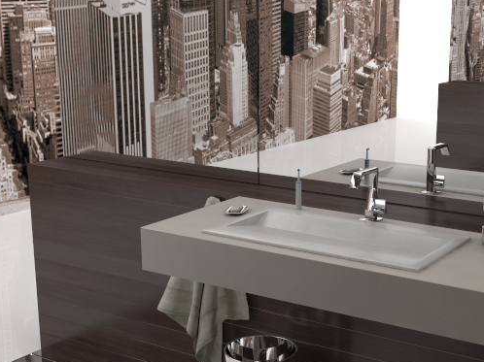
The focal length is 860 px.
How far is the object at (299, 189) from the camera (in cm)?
274.6
